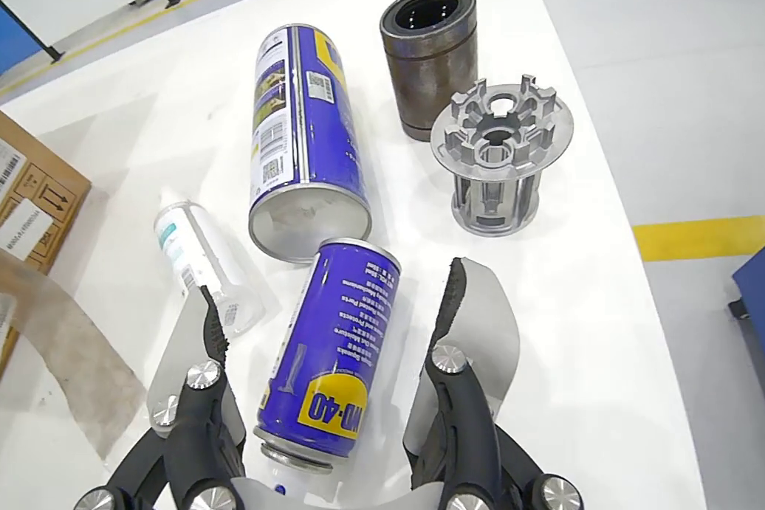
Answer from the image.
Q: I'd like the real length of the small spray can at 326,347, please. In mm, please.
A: About 101 mm.
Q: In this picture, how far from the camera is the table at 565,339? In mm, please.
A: About 159 mm.
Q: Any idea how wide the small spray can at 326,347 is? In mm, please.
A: About 41 mm.
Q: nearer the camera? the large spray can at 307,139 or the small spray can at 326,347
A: The small spray can.
